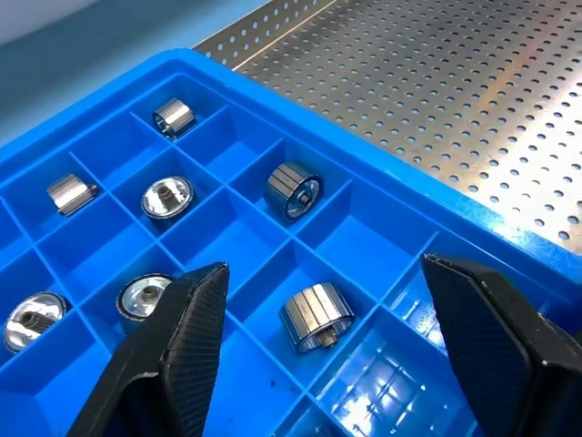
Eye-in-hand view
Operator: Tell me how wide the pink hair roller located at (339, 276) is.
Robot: can't see any pink hair roller
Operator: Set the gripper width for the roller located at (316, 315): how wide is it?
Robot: 32 millimetres
